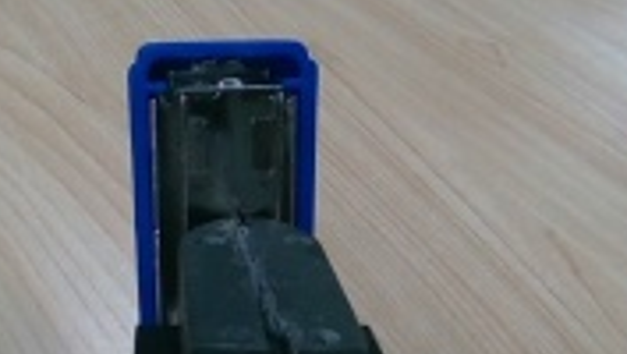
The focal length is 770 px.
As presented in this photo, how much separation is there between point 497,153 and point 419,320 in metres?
0.079

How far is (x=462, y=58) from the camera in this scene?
12.36 inches

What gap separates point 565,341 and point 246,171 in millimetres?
137

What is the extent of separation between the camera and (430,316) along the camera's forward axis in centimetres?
22.3

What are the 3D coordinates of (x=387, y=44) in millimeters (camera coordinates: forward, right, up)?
(315, 27, 51)

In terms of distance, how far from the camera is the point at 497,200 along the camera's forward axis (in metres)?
0.260

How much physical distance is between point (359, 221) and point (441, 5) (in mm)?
131

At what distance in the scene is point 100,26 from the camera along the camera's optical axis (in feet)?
0.992

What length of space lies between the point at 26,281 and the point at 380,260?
105mm

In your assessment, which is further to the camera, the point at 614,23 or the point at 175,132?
the point at 614,23

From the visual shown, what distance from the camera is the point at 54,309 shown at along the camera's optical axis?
0.677 ft

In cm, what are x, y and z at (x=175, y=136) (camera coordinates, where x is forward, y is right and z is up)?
(11.8, -2.1, 0.6)

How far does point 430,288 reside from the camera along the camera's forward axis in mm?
230

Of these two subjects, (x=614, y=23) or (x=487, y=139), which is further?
(x=614, y=23)

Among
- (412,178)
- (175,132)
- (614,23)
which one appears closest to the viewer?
(175,132)

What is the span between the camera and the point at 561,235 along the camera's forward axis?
0.252 metres

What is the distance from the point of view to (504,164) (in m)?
0.272

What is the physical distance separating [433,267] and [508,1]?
0.155 meters

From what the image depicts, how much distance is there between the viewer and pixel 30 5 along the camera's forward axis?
0.308 meters

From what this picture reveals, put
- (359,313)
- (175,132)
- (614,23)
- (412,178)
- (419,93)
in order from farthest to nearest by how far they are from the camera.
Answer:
(614,23)
(419,93)
(412,178)
(359,313)
(175,132)

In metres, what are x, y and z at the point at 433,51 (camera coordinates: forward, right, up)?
(0.315, 0.045, 0.048)

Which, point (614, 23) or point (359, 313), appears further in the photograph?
point (614, 23)
